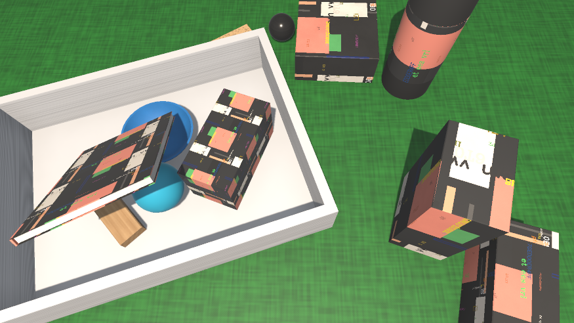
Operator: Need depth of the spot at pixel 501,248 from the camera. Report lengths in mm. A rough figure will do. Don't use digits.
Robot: three hundred seventy-three millimetres
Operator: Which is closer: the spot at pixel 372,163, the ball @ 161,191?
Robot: the ball @ 161,191
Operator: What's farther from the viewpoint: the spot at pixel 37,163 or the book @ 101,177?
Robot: the spot at pixel 37,163
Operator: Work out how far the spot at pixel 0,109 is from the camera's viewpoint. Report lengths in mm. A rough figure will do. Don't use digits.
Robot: four hundred seventy-seven millimetres
